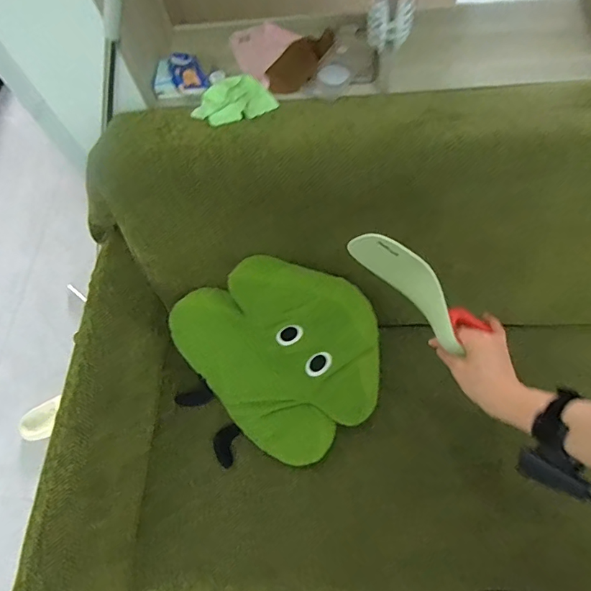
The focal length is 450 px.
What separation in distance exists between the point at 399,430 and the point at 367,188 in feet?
1.682

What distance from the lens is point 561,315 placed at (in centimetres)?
94.6

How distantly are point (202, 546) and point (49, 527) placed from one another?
279 mm

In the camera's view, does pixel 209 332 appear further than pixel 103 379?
Yes

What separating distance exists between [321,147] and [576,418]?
493 mm

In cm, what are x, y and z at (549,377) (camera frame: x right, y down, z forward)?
(55.5, 17.8, 97.2)

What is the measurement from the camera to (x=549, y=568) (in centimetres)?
78.5

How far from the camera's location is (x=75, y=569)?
69.8cm

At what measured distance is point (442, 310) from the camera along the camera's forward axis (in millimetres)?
570

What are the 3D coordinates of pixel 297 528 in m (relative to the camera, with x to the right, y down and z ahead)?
(0.004, 0.455, 0.872)

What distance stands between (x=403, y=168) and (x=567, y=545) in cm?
71.3

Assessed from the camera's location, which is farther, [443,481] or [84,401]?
[443,481]

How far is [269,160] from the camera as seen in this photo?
0.702m

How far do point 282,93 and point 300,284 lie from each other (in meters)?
0.334

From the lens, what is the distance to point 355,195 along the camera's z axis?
71.5 cm

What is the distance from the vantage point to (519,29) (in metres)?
0.779

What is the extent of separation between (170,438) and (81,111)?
0.665 metres

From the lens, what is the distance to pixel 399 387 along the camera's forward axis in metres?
0.947

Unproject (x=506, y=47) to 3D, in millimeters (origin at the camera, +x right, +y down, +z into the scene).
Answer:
(373, -438, 787)

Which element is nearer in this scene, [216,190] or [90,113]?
[216,190]

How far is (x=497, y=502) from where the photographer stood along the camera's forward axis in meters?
0.843
